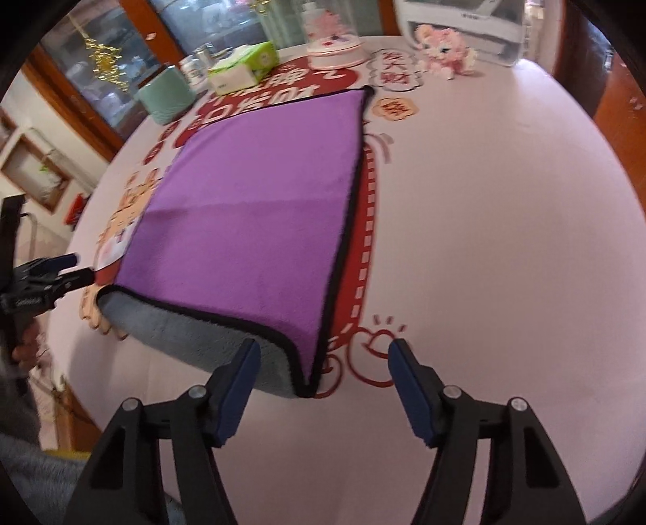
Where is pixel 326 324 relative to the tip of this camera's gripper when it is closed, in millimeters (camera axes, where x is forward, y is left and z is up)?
(34, 0, 5)

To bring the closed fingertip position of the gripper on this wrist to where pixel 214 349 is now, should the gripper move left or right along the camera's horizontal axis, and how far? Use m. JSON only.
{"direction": "left", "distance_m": 0.078}

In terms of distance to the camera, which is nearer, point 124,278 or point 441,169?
point 441,169

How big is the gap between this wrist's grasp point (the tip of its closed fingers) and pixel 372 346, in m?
0.040

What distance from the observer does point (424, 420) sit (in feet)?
0.216

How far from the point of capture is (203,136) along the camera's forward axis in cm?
29.9

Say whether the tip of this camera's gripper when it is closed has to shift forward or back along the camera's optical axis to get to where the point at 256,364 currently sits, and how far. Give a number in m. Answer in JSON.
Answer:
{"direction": "back", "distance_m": 0.024}

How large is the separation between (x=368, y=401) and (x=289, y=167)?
0.212m

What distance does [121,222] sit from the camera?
29.5 centimetres

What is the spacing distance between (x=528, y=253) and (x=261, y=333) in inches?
8.29

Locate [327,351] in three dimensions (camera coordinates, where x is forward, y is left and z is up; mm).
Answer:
(159, -2, -49)

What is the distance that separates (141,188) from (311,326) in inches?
14.89

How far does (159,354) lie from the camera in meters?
0.190

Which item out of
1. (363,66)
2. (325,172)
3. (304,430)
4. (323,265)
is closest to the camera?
(304,430)

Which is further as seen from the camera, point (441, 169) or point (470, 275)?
point (441, 169)

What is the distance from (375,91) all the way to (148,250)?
348mm

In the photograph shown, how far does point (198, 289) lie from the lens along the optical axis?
0.196 m

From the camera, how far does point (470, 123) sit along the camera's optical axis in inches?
8.02

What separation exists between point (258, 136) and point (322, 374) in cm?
26.8

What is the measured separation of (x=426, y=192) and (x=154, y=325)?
262mm

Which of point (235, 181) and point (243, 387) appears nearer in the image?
point (243, 387)

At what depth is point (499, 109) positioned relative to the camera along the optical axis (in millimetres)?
205

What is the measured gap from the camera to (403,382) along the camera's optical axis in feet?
0.295

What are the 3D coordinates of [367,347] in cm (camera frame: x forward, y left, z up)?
(15.5, -2.8, -4.5)

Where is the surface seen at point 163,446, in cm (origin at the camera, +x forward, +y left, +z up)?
(15.7, 15.4, -16.2)

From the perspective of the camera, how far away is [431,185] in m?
0.186

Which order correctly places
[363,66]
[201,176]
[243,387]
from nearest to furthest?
[243,387] < [201,176] < [363,66]
